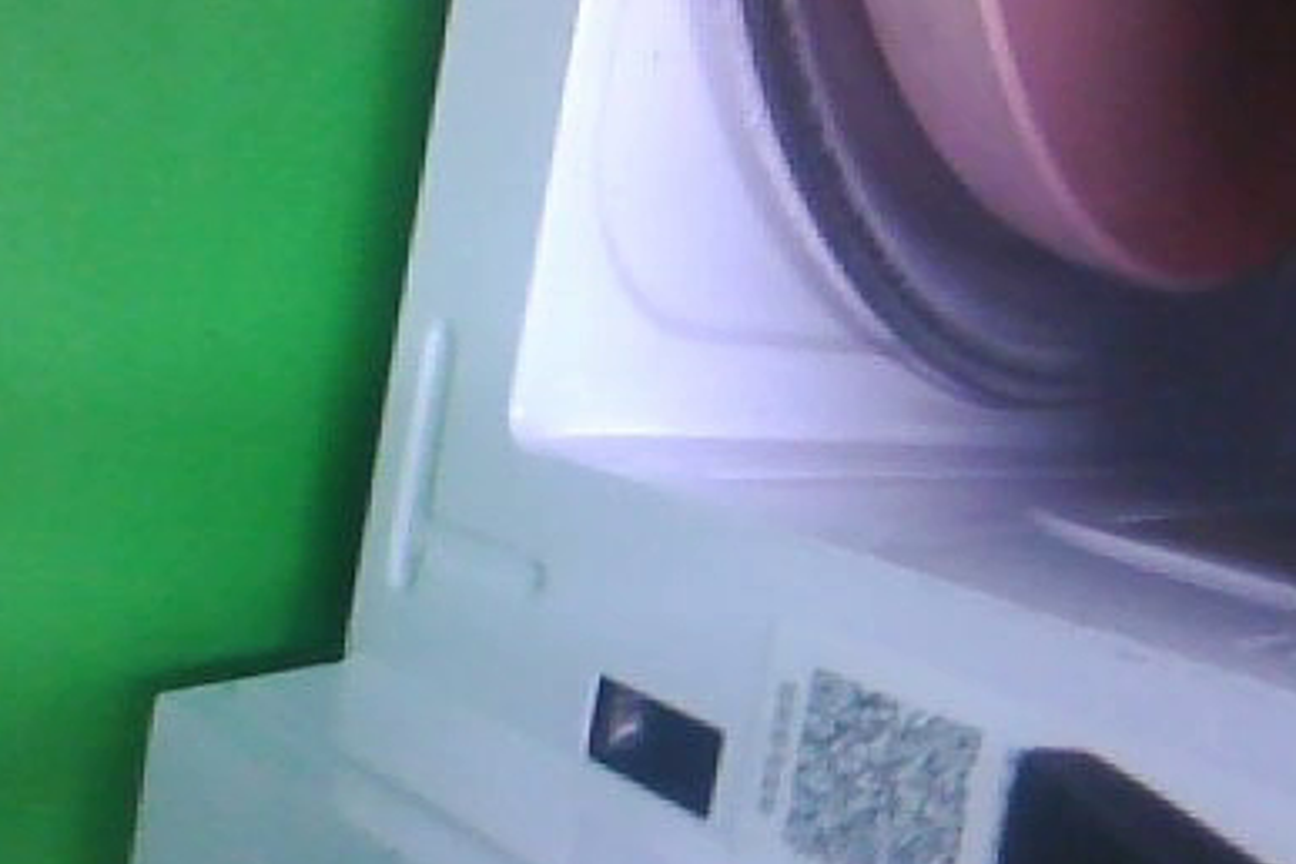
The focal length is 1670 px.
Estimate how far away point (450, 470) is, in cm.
24.5
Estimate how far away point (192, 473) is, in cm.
25.6
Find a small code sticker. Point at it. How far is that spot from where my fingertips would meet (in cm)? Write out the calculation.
Where the fingertips would meet: pixel (423, 852), depth ≈ 12.0 cm
Small code sticker: pixel (889, 795), depth ≈ 18.9 cm
Forward = object depth - fingertip depth = 18.9 - 12.0 = 6.9 cm
Right of the fingertips ≈ 5.2 cm
Down from the fingertips ≈ 1.1 cm
Straight-line distance = √(forward² + right² + down²) = √(6.9² + 5.2² + 1.1²) = 8.7 cm
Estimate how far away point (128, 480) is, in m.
0.25
